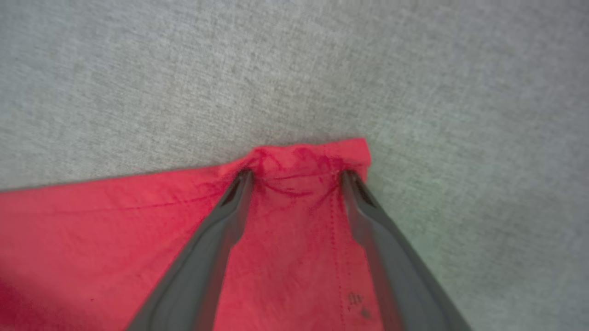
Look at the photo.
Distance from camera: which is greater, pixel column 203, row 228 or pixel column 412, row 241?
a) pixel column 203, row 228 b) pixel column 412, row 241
b
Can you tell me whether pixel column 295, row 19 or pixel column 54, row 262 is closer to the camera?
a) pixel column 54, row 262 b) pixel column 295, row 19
b
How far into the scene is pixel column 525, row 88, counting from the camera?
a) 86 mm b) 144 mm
a
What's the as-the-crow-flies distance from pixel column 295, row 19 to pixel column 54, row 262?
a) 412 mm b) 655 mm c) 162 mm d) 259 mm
c
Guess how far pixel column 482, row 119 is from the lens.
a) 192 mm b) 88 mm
b
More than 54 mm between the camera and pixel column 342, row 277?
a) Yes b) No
a
